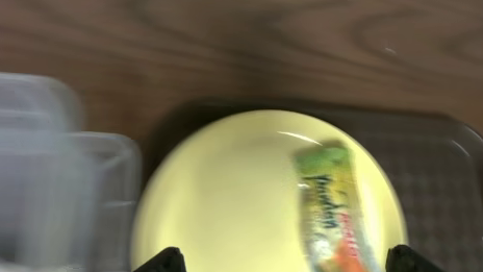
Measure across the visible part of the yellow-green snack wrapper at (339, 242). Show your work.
Actual size ≈ 4.2 cm
Opposite edges: (307, 252), (363, 236)
Size in pixels = √((363 − 307)² + (252 − 236)²) = 58 px
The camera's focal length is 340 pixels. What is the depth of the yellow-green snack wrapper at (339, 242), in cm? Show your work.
Distance = focal length × actual size / size in pixels = 340 × 4.2 / 58 = 24.6 cm
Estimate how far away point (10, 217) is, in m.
0.211
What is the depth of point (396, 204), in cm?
25.3
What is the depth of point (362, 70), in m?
0.312
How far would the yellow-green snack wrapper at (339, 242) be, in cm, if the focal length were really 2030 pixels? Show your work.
Distance = focal length × actual size / size in pixels = 2030 × 4.2 / 58 = 147.0 cm
